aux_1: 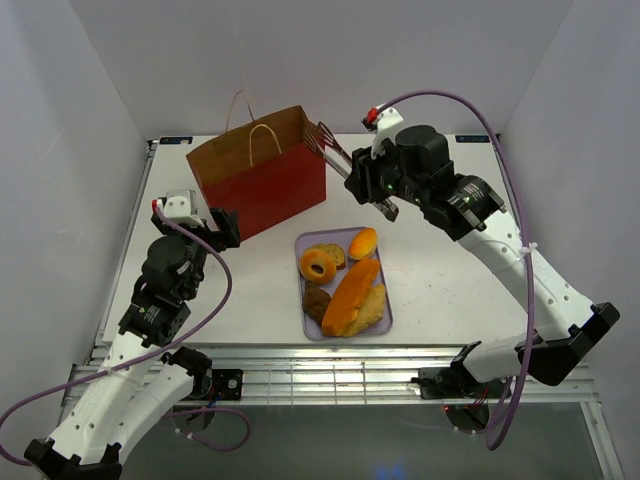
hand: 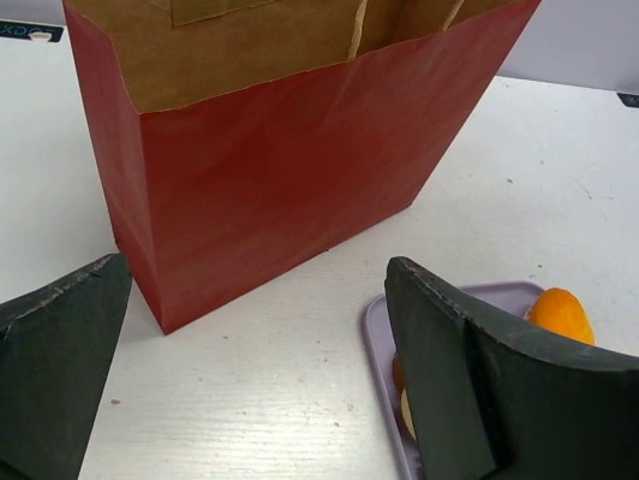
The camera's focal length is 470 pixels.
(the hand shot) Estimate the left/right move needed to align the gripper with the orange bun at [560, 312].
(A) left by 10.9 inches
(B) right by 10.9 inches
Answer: (B)
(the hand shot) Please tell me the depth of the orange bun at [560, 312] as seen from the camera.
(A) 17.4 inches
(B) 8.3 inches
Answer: (A)
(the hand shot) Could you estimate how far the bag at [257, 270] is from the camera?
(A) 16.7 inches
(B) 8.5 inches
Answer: (A)
